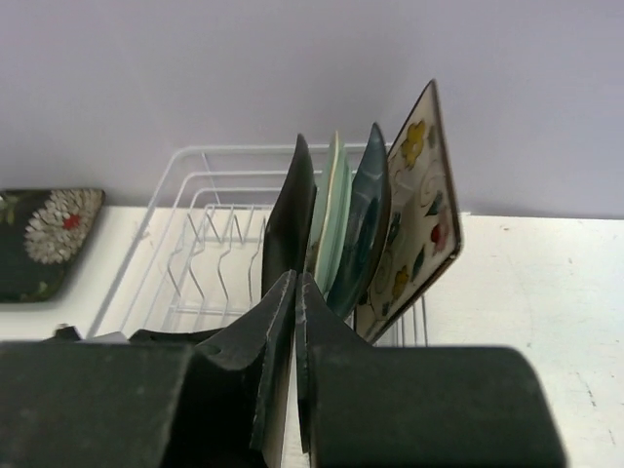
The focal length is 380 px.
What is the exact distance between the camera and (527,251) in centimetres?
47.8

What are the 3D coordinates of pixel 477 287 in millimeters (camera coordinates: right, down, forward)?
(198, 57, 456)

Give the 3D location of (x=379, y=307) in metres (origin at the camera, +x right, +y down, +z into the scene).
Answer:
(0.066, 0.066, 0.373)

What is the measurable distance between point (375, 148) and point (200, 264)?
28.7cm

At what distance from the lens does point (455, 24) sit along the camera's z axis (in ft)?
1.120

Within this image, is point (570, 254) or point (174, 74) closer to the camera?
point (174, 74)

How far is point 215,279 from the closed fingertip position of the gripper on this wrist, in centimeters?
36.7

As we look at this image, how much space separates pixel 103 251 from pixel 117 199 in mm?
99

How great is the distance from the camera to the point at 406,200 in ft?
1.221

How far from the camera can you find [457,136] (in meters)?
0.440

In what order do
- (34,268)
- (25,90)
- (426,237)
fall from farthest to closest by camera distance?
(34,268)
(25,90)
(426,237)

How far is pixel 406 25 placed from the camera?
1.140 feet

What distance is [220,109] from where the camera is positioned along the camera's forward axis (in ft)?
1.484

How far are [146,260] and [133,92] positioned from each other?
0.219m

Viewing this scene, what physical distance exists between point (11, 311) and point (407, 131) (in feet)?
1.795

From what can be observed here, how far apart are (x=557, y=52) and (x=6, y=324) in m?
0.696

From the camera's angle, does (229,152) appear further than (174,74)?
Yes

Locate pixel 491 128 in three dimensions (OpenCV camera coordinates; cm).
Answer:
(20.1, -12.5, 42.5)

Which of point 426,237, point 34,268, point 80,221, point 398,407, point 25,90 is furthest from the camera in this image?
point 80,221

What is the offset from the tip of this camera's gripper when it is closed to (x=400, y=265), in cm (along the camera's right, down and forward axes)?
(8.7, 0.8, 20.4)

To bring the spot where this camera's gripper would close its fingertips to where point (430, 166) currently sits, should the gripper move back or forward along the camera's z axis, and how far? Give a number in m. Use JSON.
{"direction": "forward", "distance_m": 0.180}

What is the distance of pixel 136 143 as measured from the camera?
507mm

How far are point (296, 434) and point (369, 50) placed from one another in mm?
381

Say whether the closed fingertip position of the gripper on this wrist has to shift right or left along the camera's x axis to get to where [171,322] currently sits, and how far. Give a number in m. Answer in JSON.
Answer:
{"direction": "left", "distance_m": 0.167}

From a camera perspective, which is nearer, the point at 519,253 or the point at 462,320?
the point at 462,320

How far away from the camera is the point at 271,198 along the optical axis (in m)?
0.551

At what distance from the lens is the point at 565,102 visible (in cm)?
38.9
